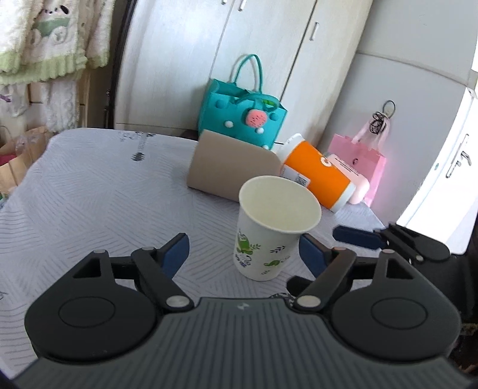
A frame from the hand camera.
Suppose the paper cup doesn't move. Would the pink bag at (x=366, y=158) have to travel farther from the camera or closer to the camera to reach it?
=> closer
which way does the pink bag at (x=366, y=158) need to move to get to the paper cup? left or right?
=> left
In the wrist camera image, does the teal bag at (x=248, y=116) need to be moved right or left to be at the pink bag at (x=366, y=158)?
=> right
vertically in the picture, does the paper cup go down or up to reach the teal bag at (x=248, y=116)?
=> up
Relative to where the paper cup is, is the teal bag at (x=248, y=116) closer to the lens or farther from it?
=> farther
